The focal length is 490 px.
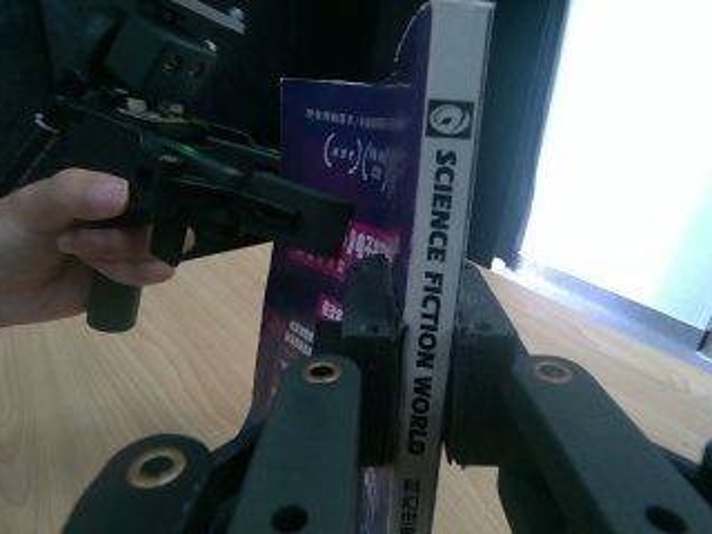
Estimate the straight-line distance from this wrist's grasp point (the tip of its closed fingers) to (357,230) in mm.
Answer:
63

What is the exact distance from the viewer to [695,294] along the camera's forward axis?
1.587m

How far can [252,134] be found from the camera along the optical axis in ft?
4.339

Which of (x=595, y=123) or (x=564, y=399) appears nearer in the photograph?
(x=564, y=399)

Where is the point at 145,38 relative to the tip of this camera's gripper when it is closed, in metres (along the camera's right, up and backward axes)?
(-0.100, 0.103, -0.093)

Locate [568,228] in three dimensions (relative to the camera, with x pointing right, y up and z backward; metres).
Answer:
(0.840, 0.154, -1.887)

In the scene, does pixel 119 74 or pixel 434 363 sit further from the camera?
pixel 119 74

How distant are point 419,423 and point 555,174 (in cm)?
199.7

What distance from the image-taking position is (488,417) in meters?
0.077

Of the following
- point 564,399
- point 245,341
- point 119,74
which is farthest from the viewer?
point 245,341

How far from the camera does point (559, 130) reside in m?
1.825

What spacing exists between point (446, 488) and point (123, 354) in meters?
0.278

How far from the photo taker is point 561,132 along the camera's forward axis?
1.821 m

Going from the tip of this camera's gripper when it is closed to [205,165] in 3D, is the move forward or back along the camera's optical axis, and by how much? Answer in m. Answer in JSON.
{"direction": "forward", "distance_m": 0.067}

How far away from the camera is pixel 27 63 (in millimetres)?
990

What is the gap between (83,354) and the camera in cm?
40.2

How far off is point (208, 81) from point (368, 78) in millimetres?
564

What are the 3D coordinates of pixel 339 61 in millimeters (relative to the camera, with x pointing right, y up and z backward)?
(-48, 616, -1444)

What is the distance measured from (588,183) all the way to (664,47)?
489mm

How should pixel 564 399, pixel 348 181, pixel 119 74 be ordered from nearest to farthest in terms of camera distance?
pixel 564 399
pixel 348 181
pixel 119 74

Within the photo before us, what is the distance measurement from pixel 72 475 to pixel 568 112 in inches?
75.10

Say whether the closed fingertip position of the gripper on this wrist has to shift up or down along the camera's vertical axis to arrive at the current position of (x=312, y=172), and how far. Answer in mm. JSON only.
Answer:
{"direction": "up", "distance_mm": 43}

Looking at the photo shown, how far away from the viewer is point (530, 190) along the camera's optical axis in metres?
1.949

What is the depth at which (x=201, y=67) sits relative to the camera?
24.1cm

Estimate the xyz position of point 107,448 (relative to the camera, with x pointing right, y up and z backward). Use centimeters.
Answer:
(-16.1, -11.8, -31.7)

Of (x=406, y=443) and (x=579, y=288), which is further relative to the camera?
(x=579, y=288)

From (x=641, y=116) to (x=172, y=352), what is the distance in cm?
173.7
